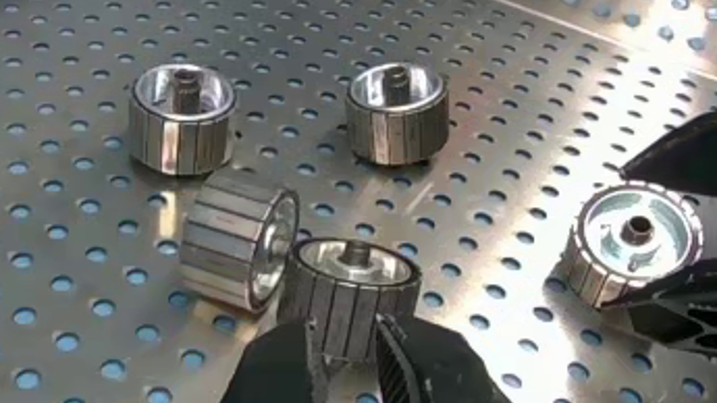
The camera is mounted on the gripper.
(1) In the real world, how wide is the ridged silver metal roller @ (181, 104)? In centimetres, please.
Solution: It's about 3.4 centimetres across.
